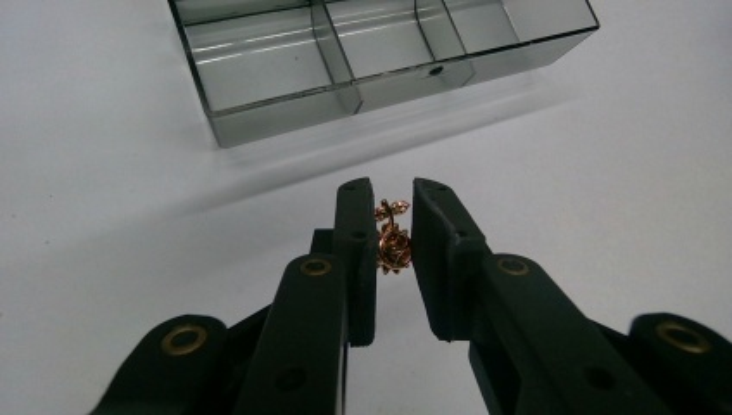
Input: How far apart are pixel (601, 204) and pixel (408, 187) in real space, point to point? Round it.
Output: 12 centimetres.
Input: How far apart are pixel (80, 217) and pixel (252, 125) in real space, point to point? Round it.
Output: 8 centimetres.
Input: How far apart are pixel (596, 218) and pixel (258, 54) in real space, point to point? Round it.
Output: 20 centimetres.
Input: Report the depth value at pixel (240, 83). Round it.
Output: 17 centimetres.
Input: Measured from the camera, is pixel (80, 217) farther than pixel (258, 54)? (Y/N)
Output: N.
